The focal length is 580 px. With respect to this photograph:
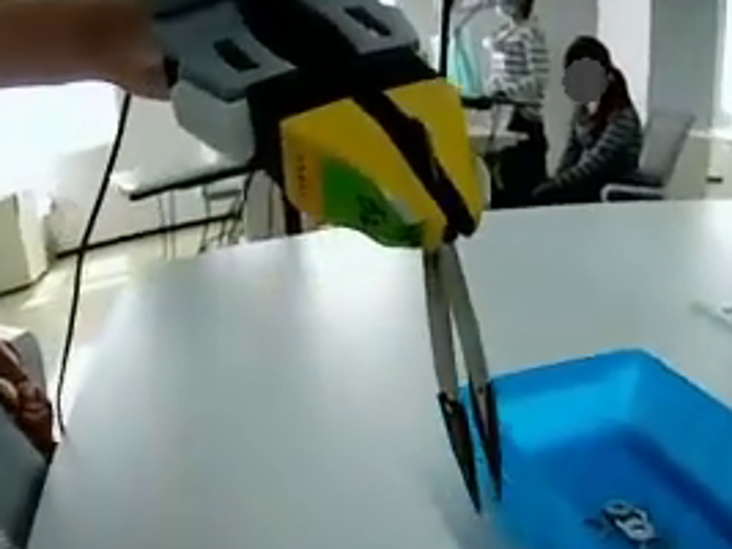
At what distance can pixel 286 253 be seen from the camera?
77.1 cm

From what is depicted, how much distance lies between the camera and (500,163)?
2.462 metres

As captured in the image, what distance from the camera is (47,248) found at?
4.281 meters

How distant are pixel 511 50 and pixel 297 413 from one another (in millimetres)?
1984

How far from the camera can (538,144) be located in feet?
8.061

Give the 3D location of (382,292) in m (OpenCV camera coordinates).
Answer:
(0.017, 0.018, 0.594)

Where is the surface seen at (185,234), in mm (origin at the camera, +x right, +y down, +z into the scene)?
(-1372, -336, 4240)

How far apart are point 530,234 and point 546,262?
0.400ft

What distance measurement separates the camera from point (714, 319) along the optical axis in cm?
46.4

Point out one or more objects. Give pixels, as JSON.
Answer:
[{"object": "tweezers", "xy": [464, 391]}]

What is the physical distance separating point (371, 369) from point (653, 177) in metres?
2.130

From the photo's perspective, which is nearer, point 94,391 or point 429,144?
point 429,144

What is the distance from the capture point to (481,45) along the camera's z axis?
196.5cm

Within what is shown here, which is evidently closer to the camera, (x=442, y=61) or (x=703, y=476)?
(x=703, y=476)

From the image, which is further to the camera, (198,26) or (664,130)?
(664,130)

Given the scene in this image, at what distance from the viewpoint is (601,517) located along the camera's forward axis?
9.74 inches

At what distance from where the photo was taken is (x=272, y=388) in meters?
0.422

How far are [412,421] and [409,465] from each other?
46mm
